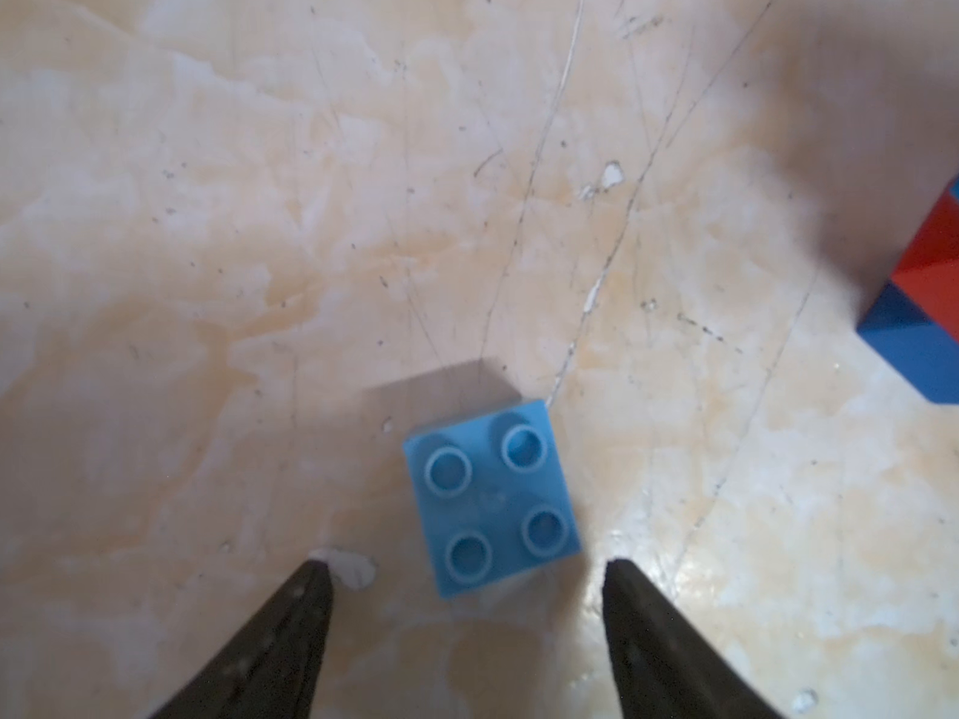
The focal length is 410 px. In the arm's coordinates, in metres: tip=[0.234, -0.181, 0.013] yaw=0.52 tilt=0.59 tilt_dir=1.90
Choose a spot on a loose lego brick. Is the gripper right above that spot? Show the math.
Loose lego brick: at (491, 500)
Spot straight below the gripper: (465, 582)
Offset right in the image ≈ 0.004 m
Offset up in the image ≈ 0.021 m
Image right, in the arm's axes = (cos(yaw), sin(yaw)) = (cos(0.52), sin(0.52)) = (0.868, 0.497)
Image up, in the arm's axes = (-sin(yaw), cos(yaw)) = (-0.497, 0.868)
Move = offset right · image right + offset up · image up = 0.004 · (0.868, 0.497) + 0.021 · (-0.497, 0.868) = (-0.007, 0.020) m
Target = tip + move = (0.234, -0.181) + (-0.007, 0.020) = (0.227, -0.161) m
Length of the move = √((-0.007)² + 0.020²) = 0.021 m
Lined up (within 0.02 m)? 0.021 ≥ 0.02, so no
